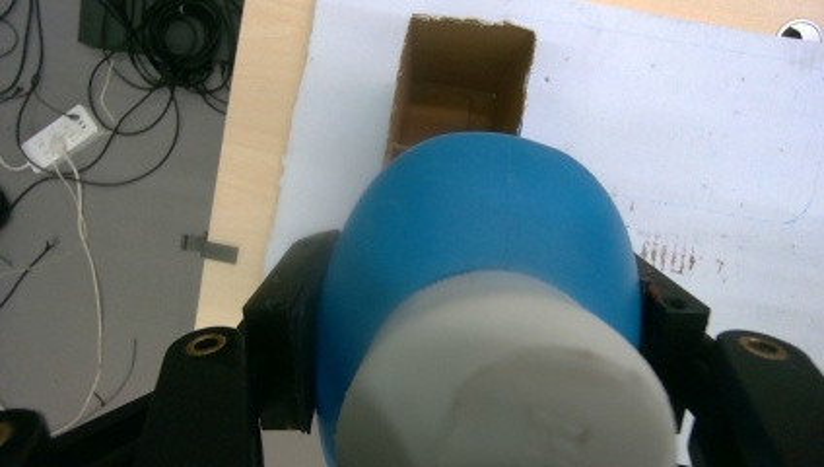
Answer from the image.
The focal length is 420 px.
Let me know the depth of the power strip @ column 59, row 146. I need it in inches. That's 46.2 inches.
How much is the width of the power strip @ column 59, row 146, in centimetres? About 9.6 centimetres.
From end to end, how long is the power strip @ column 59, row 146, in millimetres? It's 212 millimetres long.
